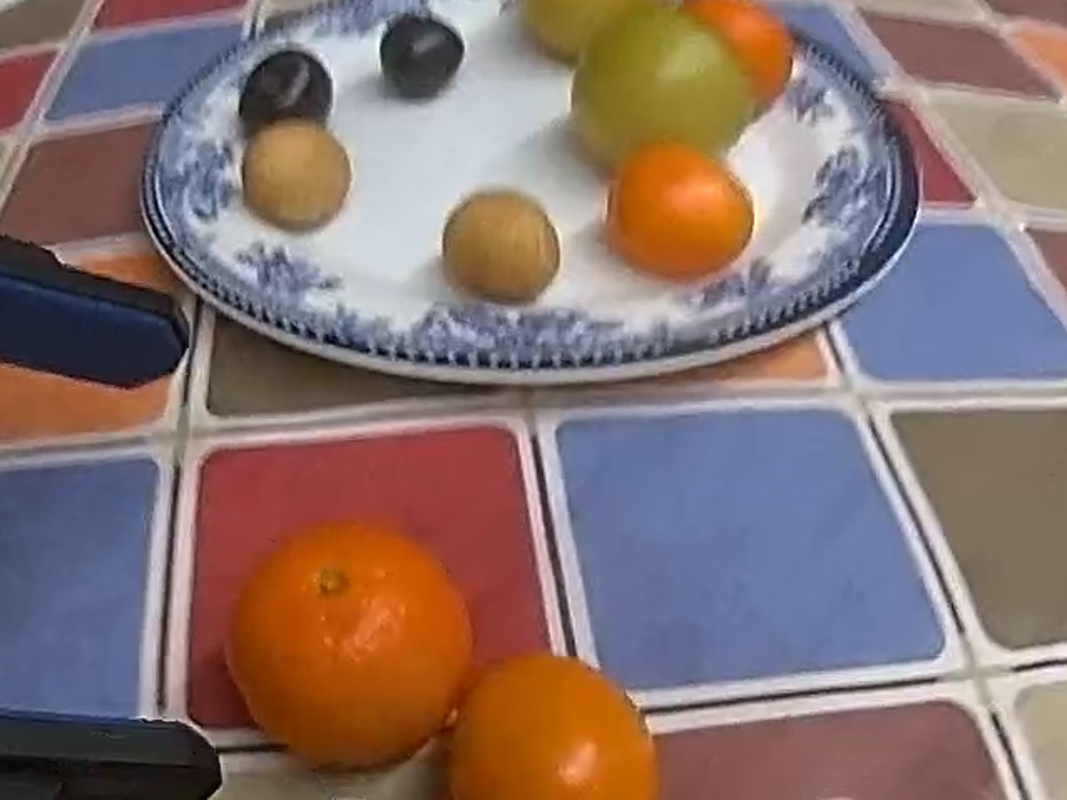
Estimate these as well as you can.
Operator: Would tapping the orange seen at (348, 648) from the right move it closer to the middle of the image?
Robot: no
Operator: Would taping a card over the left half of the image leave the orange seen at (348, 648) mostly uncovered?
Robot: no
